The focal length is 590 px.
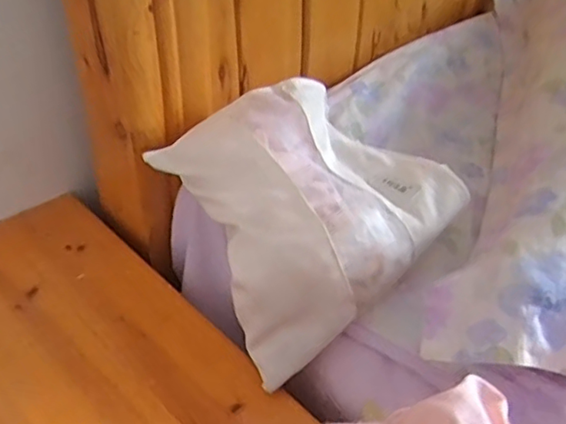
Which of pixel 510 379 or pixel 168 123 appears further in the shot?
pixel 168 123

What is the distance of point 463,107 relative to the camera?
645mm

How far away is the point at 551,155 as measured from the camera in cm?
42.8

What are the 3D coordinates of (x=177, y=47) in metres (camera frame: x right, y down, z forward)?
(-0.082, -0.128, 0.457)

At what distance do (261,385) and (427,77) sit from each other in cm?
40.8

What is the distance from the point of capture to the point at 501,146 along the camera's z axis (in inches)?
21.81

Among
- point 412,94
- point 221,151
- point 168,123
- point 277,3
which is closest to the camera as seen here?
point 221,151

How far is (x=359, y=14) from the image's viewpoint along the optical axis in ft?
2.10

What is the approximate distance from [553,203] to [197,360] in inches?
10.60

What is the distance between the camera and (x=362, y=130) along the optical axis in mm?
562

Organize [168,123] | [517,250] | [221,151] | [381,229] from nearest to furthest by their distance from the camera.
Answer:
[517,250]
[381,229]
[221,151]
[168,123]

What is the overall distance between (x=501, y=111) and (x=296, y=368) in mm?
371

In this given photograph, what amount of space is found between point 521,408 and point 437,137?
303 millimetres

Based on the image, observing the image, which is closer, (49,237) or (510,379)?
(510,379)

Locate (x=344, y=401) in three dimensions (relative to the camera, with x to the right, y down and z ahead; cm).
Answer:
(4.3, 13.2, 40.6)

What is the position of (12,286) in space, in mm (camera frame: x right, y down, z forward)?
(-219, 61, 483)

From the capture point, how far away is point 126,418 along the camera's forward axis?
0.40 m

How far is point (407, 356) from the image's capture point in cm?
39.1

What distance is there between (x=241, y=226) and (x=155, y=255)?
17.0cm

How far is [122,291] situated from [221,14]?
24.7 centimetres

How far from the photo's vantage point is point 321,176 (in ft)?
1.42

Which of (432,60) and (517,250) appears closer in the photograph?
(517,250)

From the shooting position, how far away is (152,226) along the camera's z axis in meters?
0.53
